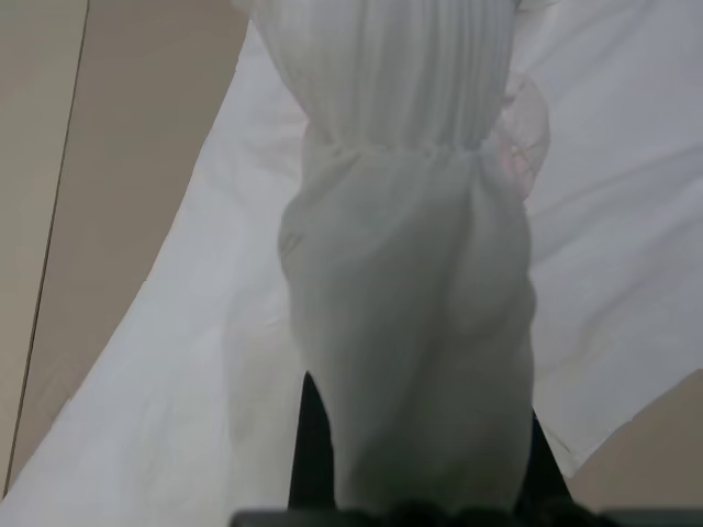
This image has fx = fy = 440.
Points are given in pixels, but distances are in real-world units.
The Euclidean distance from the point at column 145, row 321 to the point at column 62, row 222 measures 11.2 cm.
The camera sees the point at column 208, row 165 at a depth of 22.7 cm.
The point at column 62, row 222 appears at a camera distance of 26.6 cm.
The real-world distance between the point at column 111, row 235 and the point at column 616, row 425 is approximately 26.1 cm.
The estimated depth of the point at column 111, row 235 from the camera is 25.0 cm.
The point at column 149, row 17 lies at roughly 33.6 cm from the camera.
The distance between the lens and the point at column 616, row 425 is 15.3 cm.
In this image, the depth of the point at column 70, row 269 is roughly 24.7 cm.
